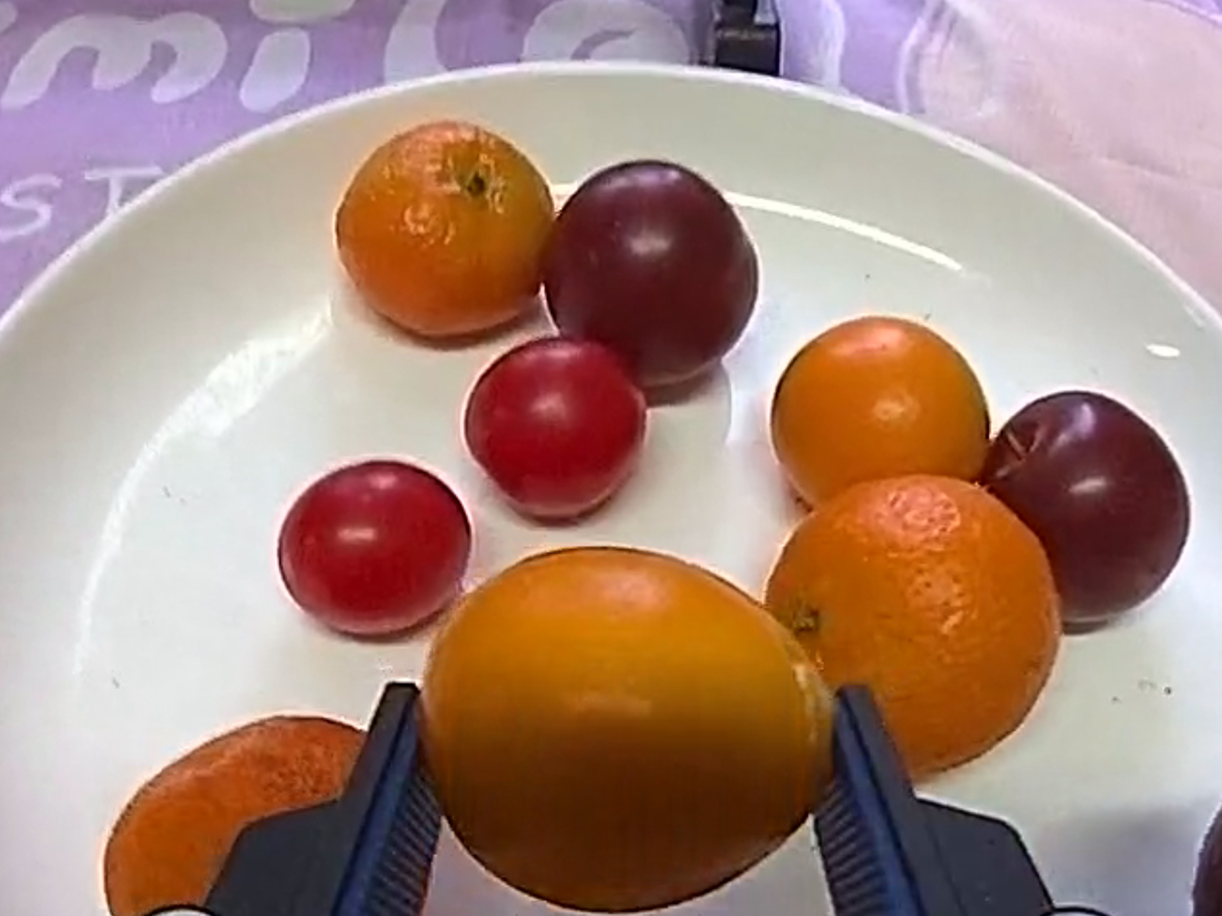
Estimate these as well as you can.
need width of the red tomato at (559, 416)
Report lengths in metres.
0.029 m

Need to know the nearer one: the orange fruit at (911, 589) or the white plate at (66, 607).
the orange fruit

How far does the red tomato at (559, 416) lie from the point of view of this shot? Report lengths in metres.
0.196 m

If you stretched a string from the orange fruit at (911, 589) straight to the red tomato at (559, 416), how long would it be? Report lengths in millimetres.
67 mm

